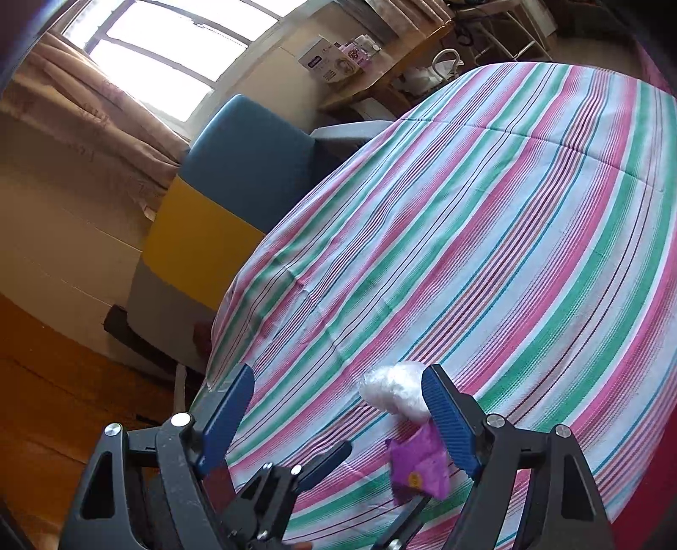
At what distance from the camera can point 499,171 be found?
206 mm

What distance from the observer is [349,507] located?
0.179 m

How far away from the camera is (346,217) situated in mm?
376

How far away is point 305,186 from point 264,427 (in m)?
0.749

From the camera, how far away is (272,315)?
1.347 ft

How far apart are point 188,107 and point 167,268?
783 mm

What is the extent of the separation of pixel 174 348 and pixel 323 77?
1310 millimetres

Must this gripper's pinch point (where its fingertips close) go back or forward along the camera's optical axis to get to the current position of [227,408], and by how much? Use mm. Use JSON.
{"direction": "back", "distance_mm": 46}

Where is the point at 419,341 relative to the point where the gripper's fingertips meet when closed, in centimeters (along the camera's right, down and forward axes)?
(7.0, 0.2, 8.2)

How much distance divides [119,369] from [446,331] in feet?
5.870

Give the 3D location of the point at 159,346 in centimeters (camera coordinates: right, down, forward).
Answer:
(-82.7, 23.8, 100.0)

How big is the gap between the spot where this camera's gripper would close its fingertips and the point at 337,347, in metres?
0.155

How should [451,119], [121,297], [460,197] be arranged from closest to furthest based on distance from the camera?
1. [460,197]
2. [451,119]
3. [121,297]

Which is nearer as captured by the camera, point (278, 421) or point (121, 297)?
point (278, 421)

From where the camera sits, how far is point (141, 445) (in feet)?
0.179

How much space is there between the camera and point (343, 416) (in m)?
0.236

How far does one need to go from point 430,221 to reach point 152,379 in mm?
1768

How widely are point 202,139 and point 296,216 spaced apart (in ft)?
2.116

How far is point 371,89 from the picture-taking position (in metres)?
0.560

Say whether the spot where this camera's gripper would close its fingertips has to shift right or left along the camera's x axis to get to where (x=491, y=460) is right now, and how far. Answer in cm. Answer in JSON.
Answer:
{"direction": "right", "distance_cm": 4.2}

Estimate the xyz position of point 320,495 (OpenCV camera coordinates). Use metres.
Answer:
(-0.016, 0.202, 0.207)

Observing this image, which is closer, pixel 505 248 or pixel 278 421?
pixel 505 248

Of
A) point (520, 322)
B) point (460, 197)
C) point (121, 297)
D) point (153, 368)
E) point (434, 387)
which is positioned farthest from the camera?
point (153, 368)

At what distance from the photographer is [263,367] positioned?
382 millimetres

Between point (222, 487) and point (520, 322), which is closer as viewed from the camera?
point (520, 322)

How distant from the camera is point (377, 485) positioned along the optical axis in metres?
0.174

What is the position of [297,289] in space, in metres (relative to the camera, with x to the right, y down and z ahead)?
(-0.059, -0.009, 0.392)
